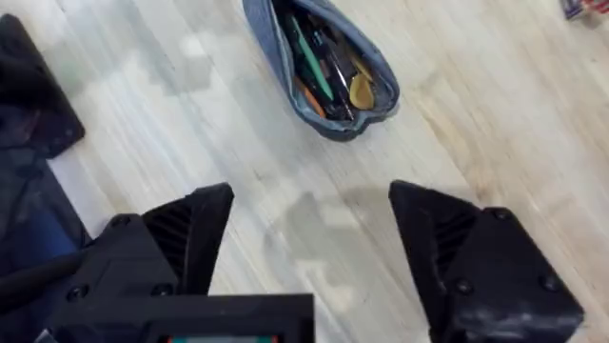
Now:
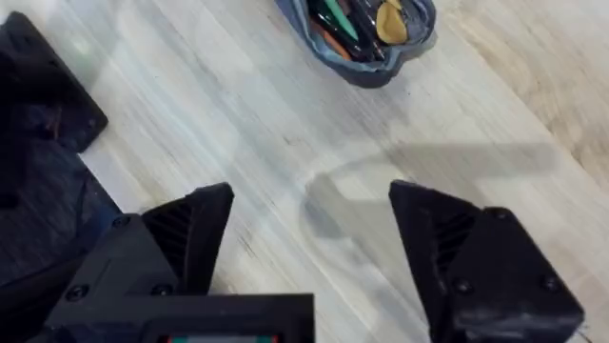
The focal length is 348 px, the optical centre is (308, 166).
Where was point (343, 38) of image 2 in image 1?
[321, 97]
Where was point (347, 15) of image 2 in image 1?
[327, 78]
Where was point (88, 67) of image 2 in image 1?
[75, 79]
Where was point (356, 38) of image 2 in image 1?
[332, 99]
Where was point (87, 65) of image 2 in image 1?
[73, 77]
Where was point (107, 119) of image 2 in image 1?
[84, 131]
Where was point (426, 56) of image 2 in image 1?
[388, 123]
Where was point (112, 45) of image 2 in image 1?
[104, 63]
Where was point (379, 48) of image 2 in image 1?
[350, 110]
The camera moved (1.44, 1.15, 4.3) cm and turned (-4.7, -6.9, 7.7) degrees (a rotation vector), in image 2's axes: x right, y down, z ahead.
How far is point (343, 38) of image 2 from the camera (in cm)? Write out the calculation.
In image 1: (321, 97)
Lens distortion: small
Corrected for the turn = (321, 97) rotated by (4.7, 6.9, -7.7) degrees = (352, 62)
Shift in y = 62 - 38 = 24 px
Pixels from centre = 62 - 166 = -104 px
Depth = (focal length × move down - pixels from centre × move ahead) / shift = (348 × 1.15 - (-104) × 4.3) / 24 = (400.2 - (-447.2)) / 24 = 847.4 / 24 = 35.3 cm
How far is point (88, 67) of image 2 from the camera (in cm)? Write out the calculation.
In image 1: (75, 79)
Lens distortion: small
Corrected for the turn = (75, 79) rotated by (4.7, 6.9, -7.7) degrees = (117, 83)
Shift in x = 117 - 88 = 29 px
Pixels from centre = 117 - 308 = -191 px
Depth = (focal length × move right - pixels from centre × move ahead) / shift = (348 × 1.44 - (-191) × 4.3) / 29 = (501.12 - (-821.3)) / 29 = 1322.42 / 29 = 45.6 cm
